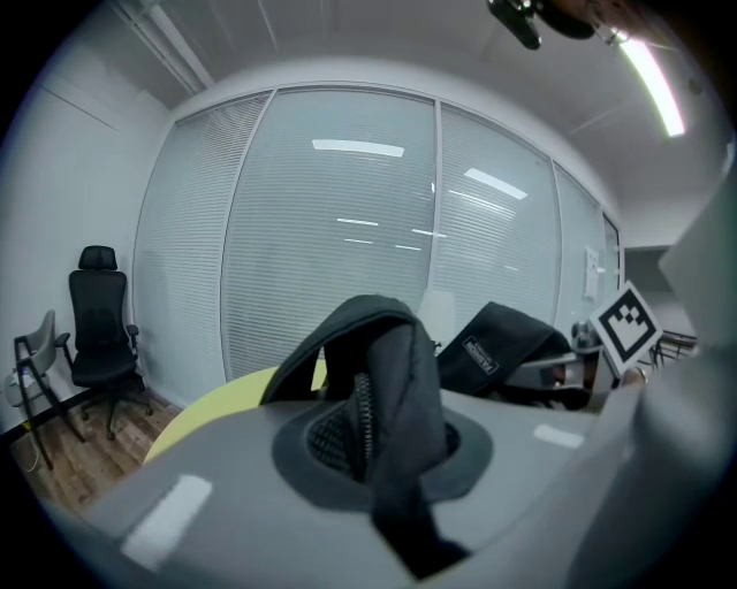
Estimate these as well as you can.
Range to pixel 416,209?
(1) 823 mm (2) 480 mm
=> 1
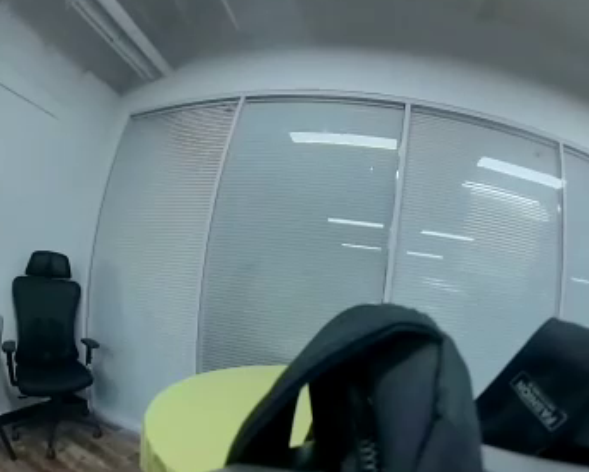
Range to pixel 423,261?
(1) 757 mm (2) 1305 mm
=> 2
